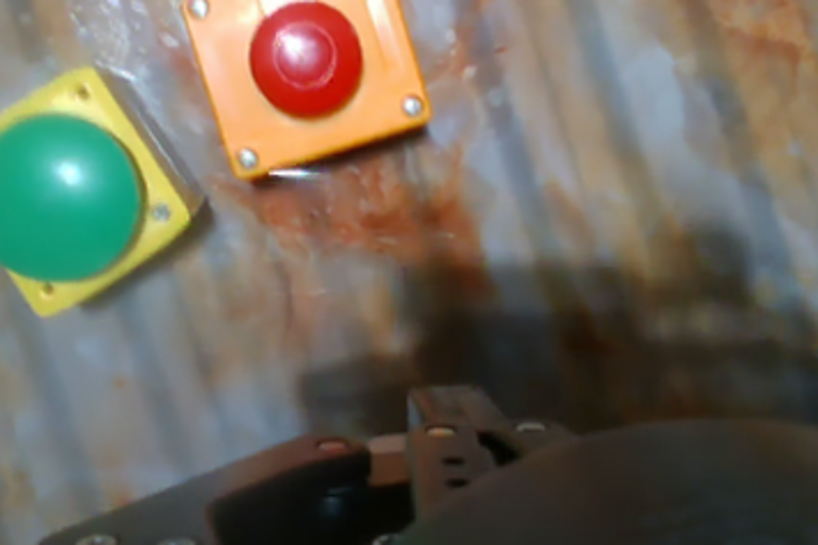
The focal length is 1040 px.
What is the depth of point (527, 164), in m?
0.448
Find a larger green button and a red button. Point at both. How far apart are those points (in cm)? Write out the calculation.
Larger green button: at (58, 187), depth ≈ 36.1 cm
Red button: at (302, 47), depth ≈ 36.3 cm
Offset across the image ≈ 9.8 cm
Depth offset = 36.3 - 36.1 = 0.2 cm
Straight-line distance = sqrt(offset across the image^2 + depth offset^2) = sqrt(9.8^2 + 0.2^2) = 9.8 cm
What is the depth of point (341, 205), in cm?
45.1
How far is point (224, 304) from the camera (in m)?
0.456
